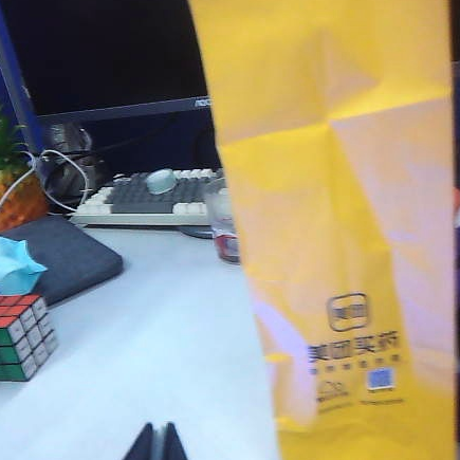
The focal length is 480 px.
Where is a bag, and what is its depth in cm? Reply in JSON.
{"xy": [346, 225], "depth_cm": 21.7}
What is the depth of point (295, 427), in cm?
26.7
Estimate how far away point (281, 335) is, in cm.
24.5
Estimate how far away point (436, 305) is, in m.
0.23
